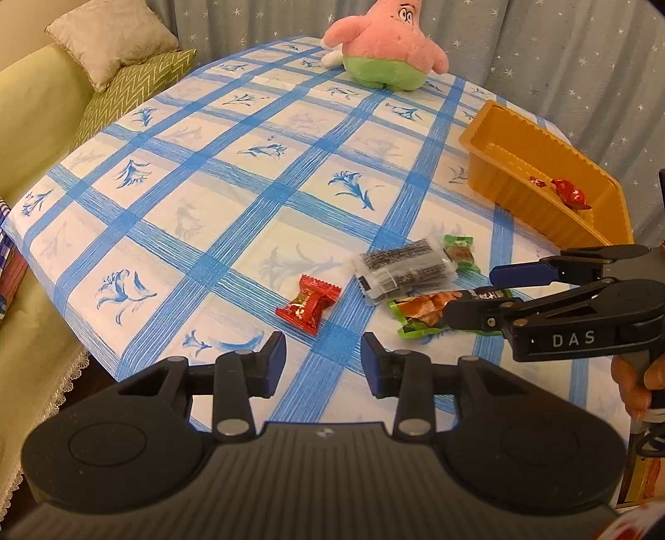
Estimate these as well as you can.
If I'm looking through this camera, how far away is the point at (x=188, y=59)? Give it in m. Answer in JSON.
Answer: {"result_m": 0.828}
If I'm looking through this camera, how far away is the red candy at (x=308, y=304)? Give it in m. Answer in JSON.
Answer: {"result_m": 0.216}
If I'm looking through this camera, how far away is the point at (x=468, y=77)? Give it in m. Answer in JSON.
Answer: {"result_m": 0.643}
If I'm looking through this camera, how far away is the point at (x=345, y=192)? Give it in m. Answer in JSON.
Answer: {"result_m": 0.320}
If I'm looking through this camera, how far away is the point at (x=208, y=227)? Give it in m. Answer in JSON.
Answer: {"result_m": 0.274}
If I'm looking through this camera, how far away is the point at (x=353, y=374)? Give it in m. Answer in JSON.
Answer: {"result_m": 0.208}
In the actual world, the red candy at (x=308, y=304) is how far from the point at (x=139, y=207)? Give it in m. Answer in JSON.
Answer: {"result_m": 0.213}
